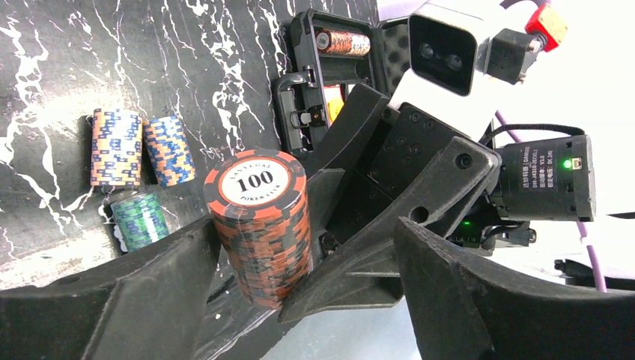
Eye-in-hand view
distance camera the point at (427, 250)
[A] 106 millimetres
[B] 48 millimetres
[A] 106 millimetres
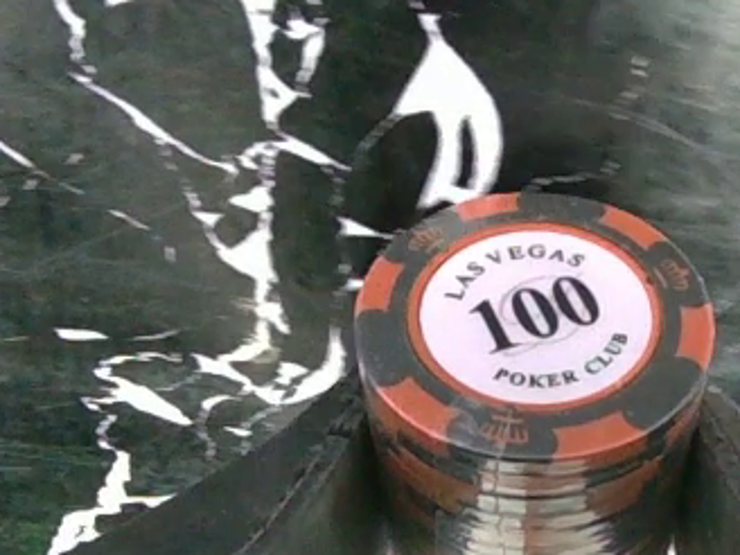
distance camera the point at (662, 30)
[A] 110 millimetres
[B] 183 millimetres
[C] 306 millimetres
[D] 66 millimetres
[A] 110 millimetres
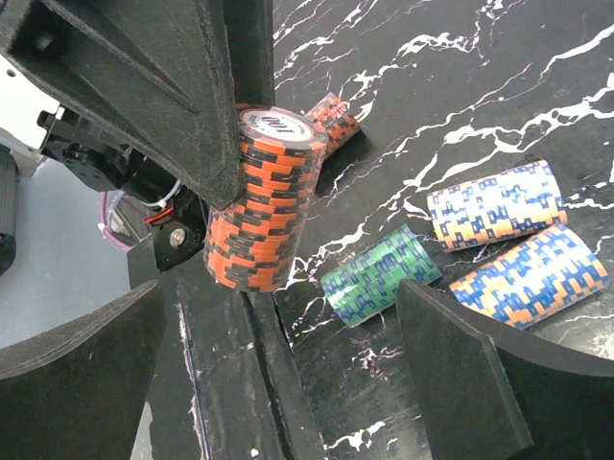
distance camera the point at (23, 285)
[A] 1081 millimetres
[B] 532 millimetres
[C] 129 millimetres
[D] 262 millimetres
[B] 532 millimetres
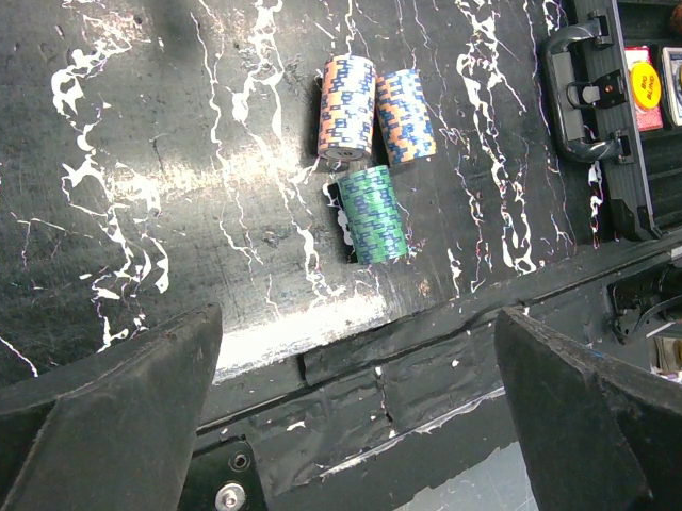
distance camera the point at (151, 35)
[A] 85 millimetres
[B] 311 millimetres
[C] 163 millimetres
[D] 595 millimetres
[B] 311 millimetres
